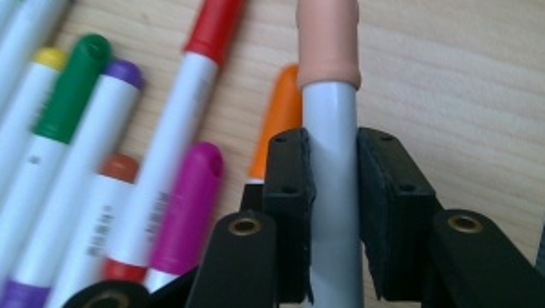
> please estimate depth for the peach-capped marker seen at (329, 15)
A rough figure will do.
About 10 cm
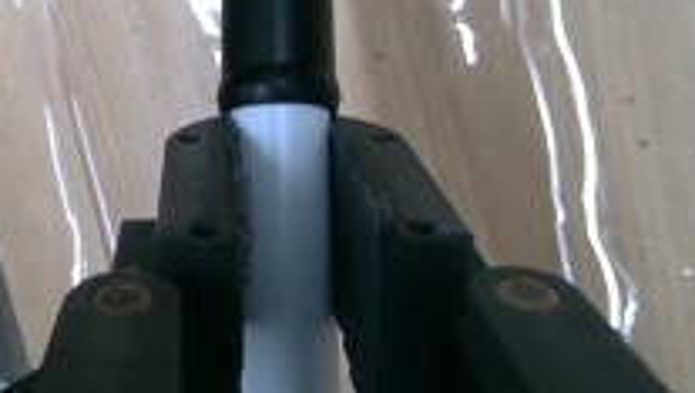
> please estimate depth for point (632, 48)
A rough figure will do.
About 15 cm
